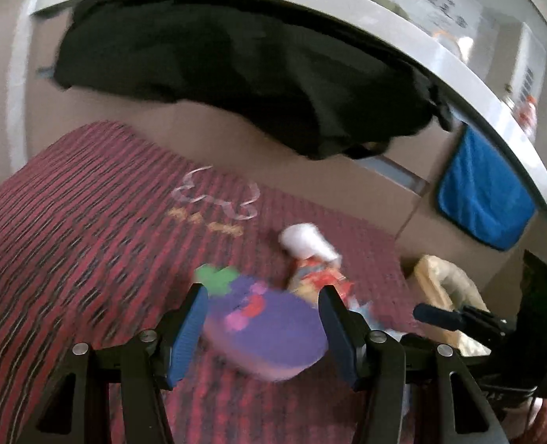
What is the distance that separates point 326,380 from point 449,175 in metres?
0.367

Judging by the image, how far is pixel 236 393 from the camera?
13.3 centimetres

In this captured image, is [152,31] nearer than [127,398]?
No

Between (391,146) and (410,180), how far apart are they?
73 mm

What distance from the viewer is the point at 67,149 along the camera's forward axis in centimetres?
24.9

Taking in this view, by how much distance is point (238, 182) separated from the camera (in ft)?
1.180

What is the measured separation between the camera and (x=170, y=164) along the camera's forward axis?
0.337 meters

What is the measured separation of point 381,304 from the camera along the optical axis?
25.8cm

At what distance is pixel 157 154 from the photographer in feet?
1.129

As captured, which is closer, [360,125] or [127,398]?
[127,398]

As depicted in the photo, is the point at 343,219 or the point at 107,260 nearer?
the point at 107,260

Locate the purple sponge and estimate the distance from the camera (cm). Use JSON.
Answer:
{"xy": [261, 325], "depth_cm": 15.1}

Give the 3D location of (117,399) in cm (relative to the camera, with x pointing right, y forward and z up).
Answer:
(-9.5, 9.5, -11.0)

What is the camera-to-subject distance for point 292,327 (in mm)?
158

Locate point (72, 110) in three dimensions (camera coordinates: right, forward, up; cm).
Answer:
(-40.3, 32.4, 23.2)

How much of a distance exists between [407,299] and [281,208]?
22.1 centimetres

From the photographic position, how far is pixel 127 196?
0.811ft

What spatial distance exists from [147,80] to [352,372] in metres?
0.402
